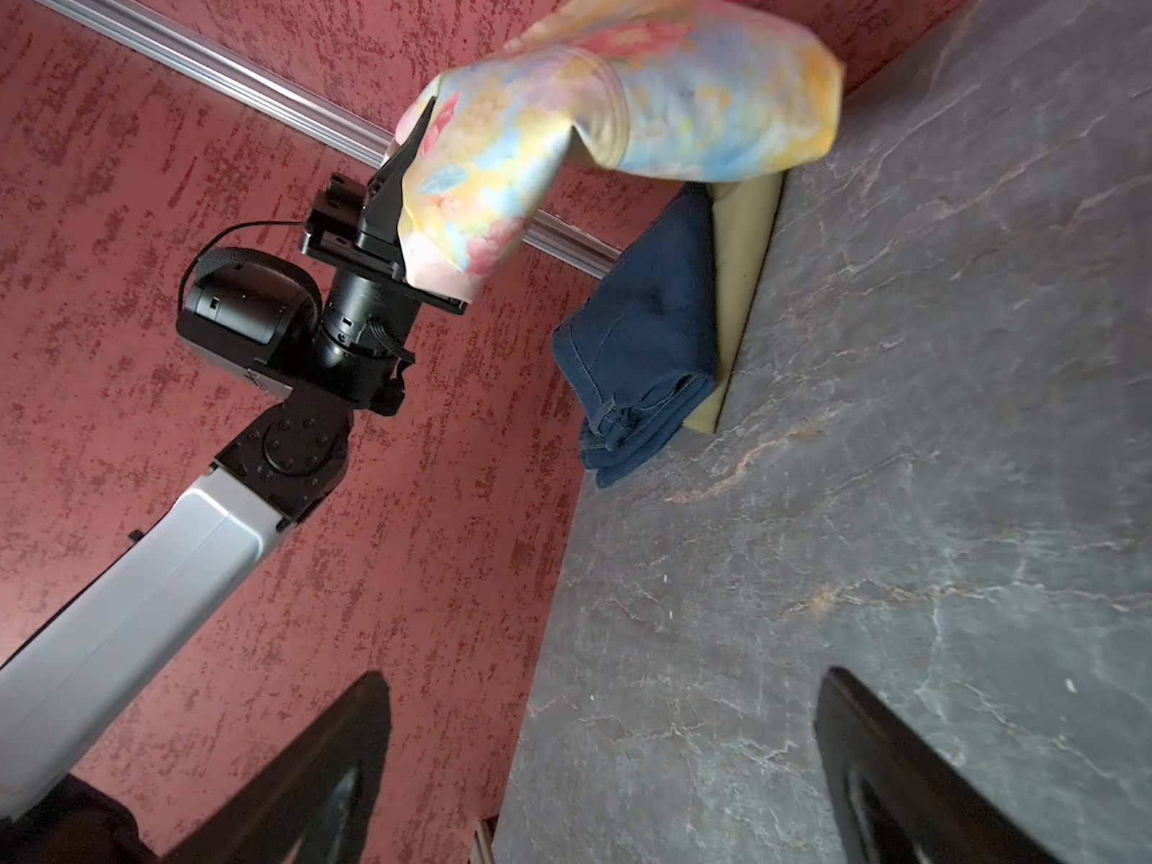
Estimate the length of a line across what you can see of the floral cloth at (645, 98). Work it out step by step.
Real span ≈ 20.8 cm
Endpoints: (403, 198), (808, 32)
Span in the image = √((808 - 403)² + (198 - 32)²) = 438 px
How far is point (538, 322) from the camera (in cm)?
70.2
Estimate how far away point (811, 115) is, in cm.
23.0
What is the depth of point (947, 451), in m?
0.234
